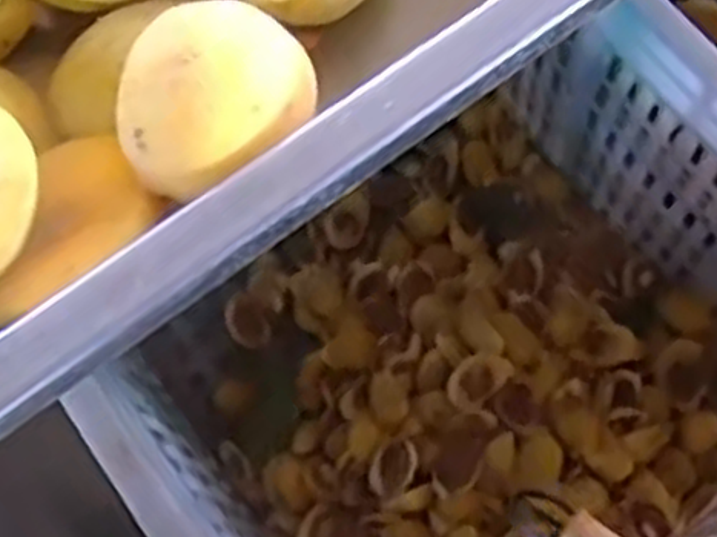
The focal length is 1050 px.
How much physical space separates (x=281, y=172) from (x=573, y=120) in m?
0.406

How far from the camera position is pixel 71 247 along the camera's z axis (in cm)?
34.5

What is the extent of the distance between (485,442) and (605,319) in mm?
117

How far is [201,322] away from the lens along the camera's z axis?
77.2 cm

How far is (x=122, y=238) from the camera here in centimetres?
33.9

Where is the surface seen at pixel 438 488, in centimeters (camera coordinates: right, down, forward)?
(5.2, 13.2, 67.3)

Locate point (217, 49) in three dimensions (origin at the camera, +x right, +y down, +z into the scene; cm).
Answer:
(-4.4, -6.9, 32.9)

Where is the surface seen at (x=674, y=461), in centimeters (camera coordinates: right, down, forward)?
(20.3, 12.0, 67.7)

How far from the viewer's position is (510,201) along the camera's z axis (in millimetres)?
768

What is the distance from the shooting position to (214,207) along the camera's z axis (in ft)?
1.051

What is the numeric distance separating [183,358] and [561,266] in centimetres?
27.2

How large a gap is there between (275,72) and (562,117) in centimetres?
40.0

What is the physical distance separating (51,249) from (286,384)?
1.341 ft

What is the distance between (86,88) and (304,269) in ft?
1.278

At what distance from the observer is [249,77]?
0.330 metres

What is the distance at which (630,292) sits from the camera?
0.723 meters

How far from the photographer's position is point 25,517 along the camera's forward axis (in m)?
0.750

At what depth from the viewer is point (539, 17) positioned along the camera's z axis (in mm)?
344
